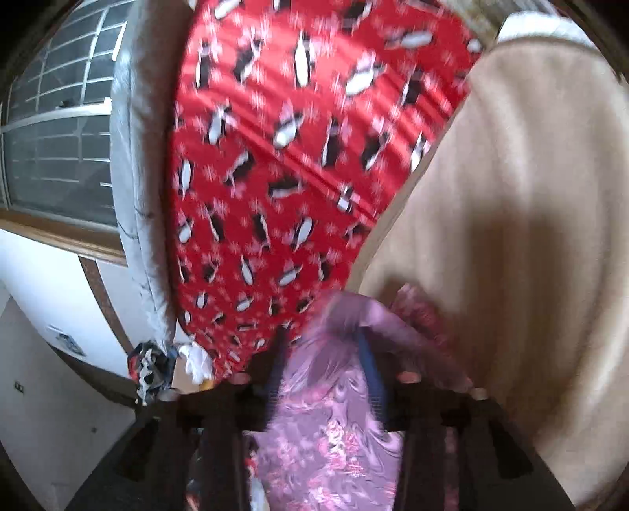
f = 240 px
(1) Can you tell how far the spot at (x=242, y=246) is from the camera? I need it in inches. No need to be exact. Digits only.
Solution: 12
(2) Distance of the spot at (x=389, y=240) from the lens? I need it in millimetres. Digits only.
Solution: 197
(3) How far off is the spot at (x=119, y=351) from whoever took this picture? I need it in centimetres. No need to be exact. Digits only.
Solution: 106
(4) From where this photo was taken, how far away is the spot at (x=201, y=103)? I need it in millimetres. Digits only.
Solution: 183
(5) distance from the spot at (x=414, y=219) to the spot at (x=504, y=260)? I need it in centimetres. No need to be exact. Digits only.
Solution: 9
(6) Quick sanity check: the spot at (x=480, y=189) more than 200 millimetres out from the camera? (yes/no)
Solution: no
